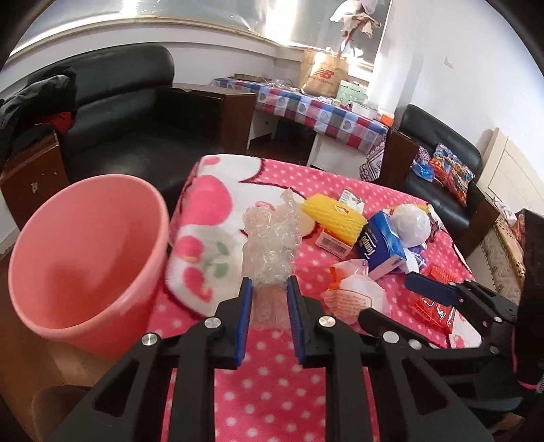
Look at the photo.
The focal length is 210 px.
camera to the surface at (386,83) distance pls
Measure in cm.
118.1

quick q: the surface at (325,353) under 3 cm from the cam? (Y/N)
N

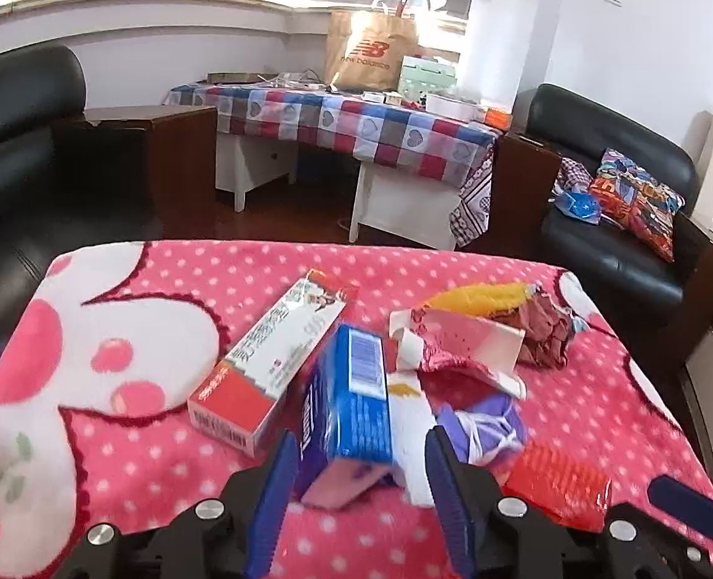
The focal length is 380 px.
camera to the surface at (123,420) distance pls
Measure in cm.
17.3

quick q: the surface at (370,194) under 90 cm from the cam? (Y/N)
N

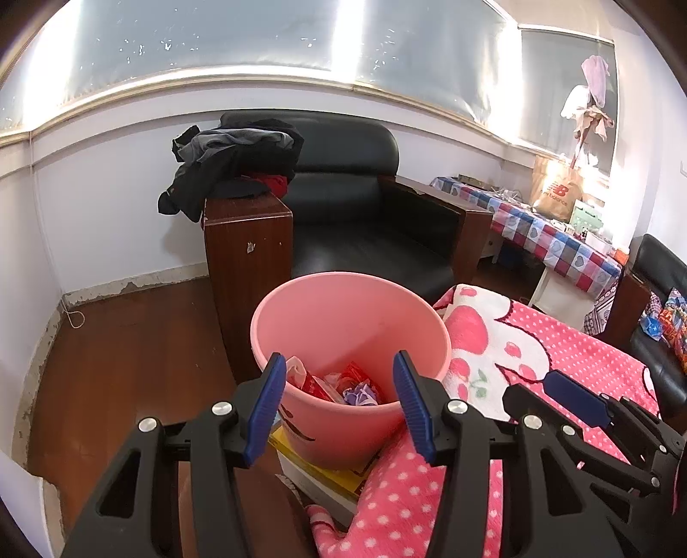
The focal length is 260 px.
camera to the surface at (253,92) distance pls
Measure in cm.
84.2

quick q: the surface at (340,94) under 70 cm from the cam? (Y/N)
N

